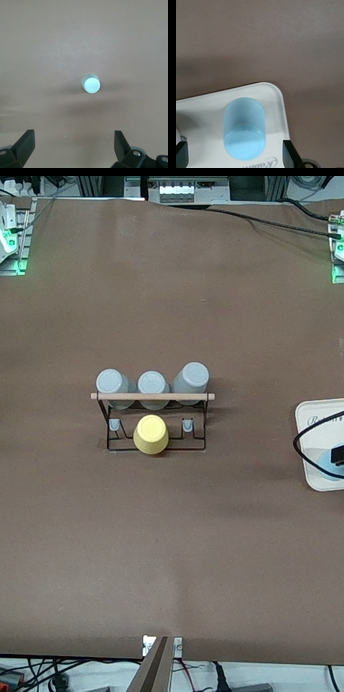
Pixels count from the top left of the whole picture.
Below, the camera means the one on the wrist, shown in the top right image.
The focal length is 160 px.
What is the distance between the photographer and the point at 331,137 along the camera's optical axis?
323 mm

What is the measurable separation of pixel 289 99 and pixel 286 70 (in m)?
0.052

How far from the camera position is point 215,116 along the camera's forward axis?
0.930ft

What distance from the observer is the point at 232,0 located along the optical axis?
24.4 cm

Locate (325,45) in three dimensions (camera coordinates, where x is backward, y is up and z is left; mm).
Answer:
(-278, 65, -109)

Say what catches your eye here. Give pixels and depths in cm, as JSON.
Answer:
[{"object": "cream tray", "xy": [200, 106], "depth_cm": 27.6}, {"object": "light blue cup", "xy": [245, 128], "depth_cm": 19.8}]

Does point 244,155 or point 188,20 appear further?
point 188,20

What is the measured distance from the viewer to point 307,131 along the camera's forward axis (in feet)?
1.027

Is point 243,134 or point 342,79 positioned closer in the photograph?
point 243,134

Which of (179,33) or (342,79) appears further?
(342,79)

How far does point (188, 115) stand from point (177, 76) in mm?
74

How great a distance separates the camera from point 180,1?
0.235 metres

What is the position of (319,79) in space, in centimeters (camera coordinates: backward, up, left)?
(-29.1, 0.8, -10.5)

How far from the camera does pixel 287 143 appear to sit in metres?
0.143

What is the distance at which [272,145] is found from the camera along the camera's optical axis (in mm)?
310

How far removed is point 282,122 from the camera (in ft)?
0.985

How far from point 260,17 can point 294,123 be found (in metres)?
0.196

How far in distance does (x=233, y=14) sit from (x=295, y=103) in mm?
185
